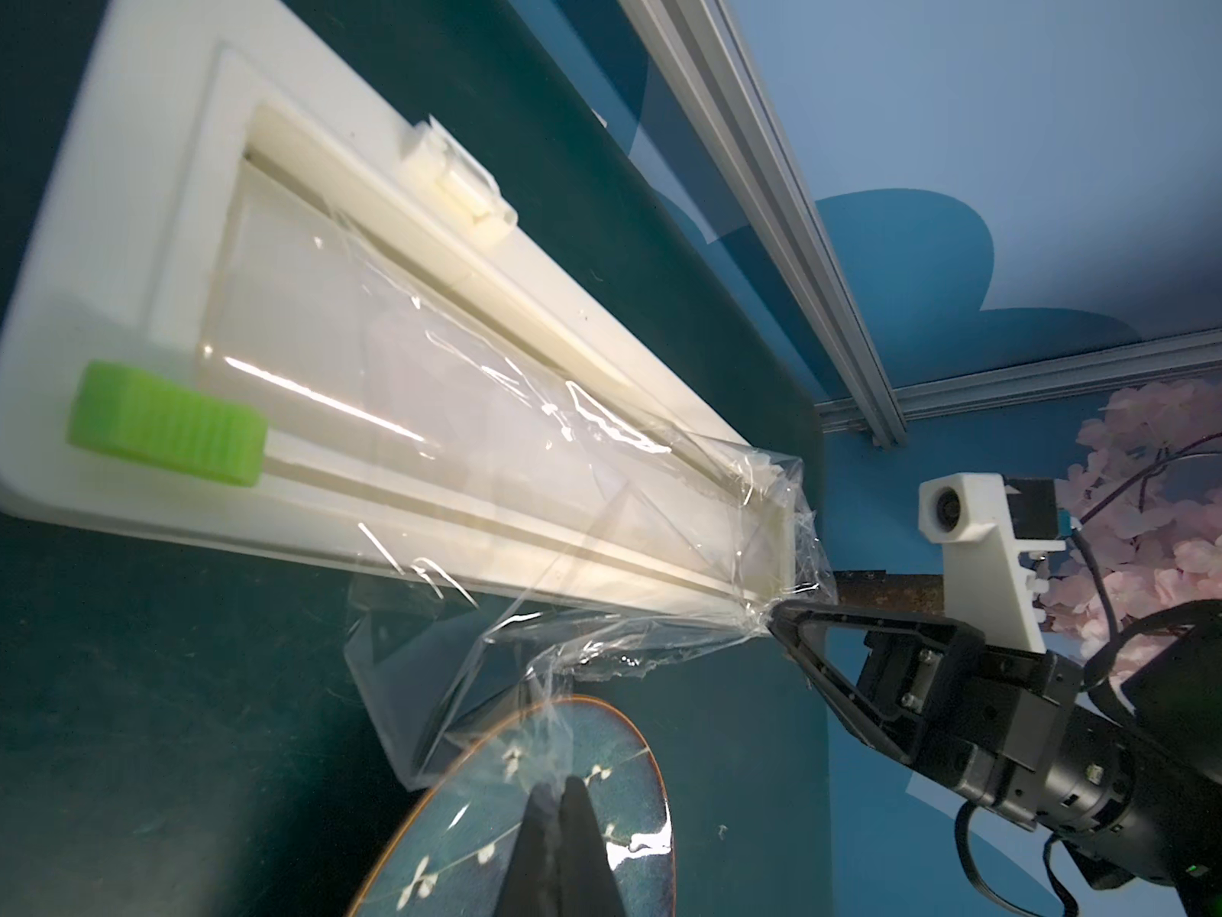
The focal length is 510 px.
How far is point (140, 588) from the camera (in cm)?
13.1
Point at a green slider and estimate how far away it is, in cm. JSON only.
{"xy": [168, 422], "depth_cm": 9.3}
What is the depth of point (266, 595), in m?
0.15
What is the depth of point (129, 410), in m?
0.09
